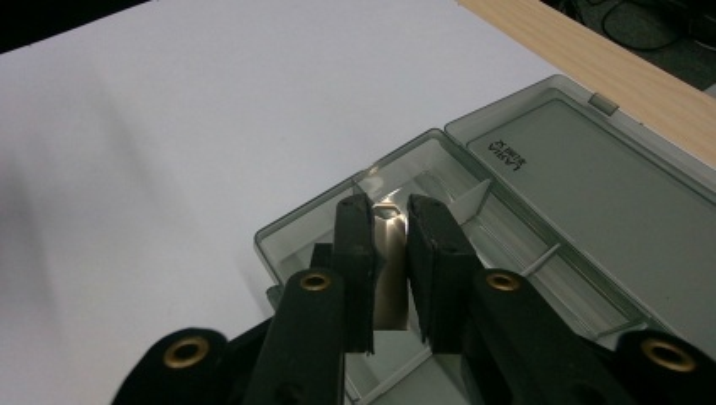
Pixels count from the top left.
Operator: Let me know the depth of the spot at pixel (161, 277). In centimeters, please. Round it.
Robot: 23cm
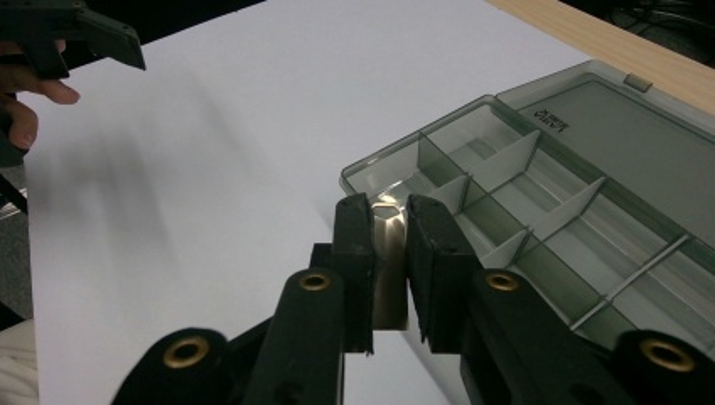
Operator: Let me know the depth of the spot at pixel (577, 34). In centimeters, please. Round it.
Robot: 40cm
